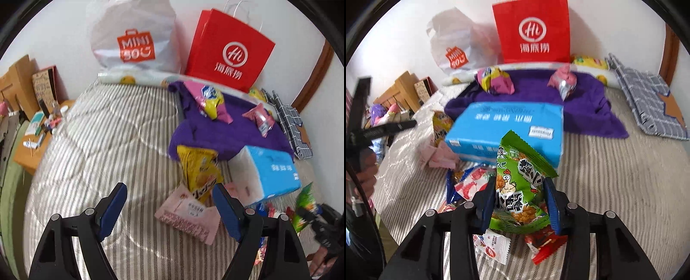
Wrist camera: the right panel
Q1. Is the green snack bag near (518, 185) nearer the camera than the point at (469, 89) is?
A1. yes

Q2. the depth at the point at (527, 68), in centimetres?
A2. Estimated at 33.7 cm.

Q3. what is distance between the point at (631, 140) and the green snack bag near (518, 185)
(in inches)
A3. approx 9.2 in

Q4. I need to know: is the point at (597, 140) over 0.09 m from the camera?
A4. yes

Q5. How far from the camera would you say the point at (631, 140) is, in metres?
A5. The camera is 0.186 m from the point at (631, 140).

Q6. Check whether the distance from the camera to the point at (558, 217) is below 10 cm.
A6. yes

